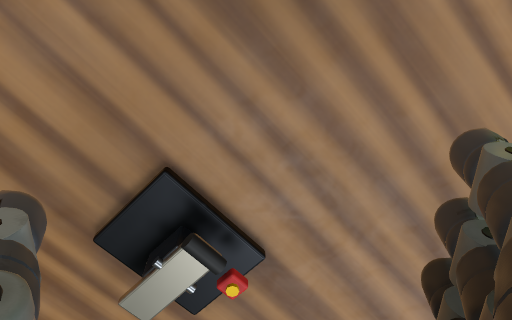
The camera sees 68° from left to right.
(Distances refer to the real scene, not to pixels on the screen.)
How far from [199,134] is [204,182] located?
0.050 metres

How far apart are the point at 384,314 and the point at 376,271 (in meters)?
0.065

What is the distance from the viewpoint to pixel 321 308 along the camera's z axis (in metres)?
0.439

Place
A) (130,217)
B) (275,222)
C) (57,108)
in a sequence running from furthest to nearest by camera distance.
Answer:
(275,222) > (130,217) > (57,108)

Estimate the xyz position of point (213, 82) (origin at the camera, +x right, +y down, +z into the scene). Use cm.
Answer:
(-3.8, -6.9, 33.7)

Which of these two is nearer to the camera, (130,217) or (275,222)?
(130,217)

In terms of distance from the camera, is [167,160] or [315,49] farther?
[167,160]

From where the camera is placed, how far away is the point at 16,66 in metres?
0.325

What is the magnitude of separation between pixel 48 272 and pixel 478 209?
0.419 m

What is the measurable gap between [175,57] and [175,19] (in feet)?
0.101

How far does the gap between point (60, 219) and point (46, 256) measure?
0.163ft

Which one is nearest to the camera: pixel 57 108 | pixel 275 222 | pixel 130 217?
pixel 57 108

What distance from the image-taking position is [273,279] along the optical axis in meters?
0.420

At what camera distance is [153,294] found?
1.146 feet

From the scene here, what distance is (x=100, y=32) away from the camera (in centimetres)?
31.7

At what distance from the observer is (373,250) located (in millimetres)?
411

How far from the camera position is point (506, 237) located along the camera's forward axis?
9.2 centimetres

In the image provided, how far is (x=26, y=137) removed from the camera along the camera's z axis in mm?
349

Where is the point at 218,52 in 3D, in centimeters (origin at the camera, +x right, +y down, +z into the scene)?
(-3.2, -9.3, 32.7)

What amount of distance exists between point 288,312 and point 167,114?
0.264 metres

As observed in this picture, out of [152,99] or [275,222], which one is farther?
[275,222]

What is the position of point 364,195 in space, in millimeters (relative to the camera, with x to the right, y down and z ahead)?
(110, 36, 385)

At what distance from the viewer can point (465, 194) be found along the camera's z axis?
1.279 ft
